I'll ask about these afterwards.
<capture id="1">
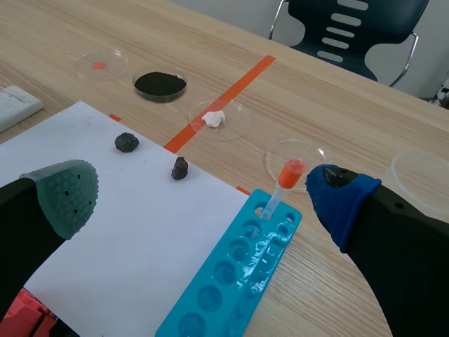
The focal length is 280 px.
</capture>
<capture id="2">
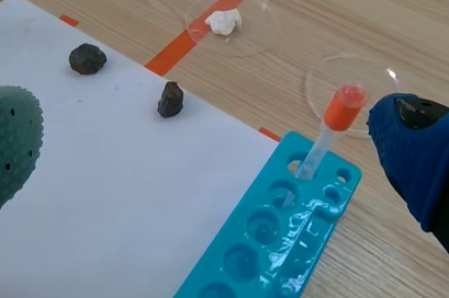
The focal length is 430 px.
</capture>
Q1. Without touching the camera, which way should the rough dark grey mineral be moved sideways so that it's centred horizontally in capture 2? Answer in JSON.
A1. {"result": "right"}

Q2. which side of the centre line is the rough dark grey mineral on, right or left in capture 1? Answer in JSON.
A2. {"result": "left"}

